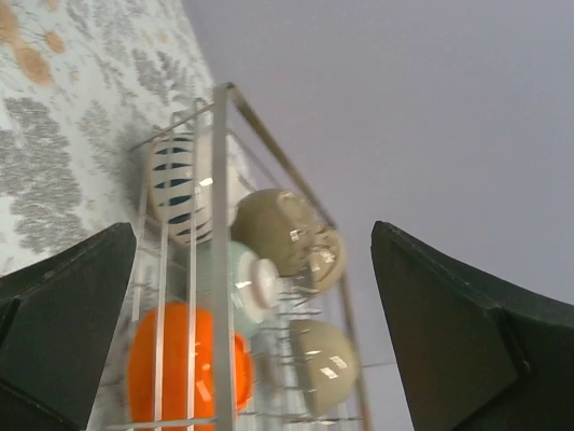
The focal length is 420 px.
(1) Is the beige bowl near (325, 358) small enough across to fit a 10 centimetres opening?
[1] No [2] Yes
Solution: 2
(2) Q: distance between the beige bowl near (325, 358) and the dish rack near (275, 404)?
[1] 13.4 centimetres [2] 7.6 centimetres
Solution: 1
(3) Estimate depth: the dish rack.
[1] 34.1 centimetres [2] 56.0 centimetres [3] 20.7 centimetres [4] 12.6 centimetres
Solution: 2
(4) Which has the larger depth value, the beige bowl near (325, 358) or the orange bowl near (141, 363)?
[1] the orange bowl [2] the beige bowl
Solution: 2
